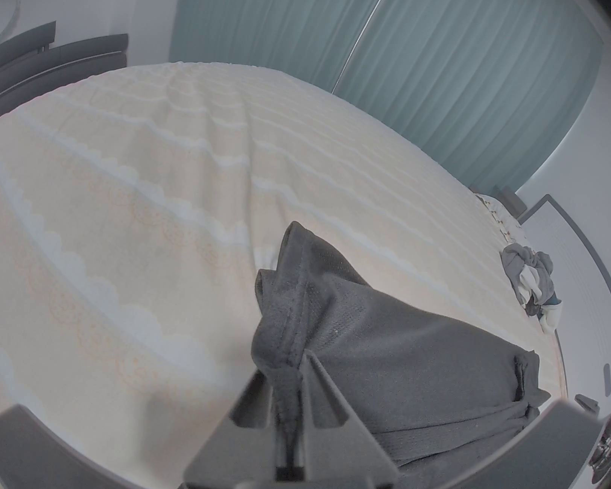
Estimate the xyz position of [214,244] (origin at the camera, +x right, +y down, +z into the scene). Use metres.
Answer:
(-0.057, 0.000, 0.115)

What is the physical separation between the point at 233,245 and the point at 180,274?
1.52 inches

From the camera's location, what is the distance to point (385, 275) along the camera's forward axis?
16.9cm

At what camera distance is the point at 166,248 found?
0.10 meters

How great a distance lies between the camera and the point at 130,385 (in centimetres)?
5.3

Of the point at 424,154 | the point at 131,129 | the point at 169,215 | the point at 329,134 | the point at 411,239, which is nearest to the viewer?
the point at 169,215

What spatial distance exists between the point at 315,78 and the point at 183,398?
5.584 feet

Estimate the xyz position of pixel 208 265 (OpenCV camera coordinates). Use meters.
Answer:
(-0.057, 0.012, 0.106)

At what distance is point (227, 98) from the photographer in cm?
28.5

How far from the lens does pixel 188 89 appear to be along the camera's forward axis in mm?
260

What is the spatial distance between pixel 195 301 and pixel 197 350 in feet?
0.09

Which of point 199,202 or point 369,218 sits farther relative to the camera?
point 369,218

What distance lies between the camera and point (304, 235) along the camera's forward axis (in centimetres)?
13.9

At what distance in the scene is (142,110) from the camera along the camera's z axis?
171 mm

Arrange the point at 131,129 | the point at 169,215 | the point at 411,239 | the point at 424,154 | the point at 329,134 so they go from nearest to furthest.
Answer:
the point at 169,215
the point at 131,129
the point at 411,239
the point at 329,134
the point at 424,154

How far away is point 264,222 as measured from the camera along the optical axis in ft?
0.48

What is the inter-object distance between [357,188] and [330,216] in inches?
3.63

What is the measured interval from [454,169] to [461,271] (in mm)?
1541

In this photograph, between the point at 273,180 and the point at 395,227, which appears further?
the point at 395,227

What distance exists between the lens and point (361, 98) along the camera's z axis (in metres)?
1.20

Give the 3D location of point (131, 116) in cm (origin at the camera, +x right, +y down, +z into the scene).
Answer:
(-20.5, -15.9, 15.5)

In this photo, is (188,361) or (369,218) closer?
(188,361)

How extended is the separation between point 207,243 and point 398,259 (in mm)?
178
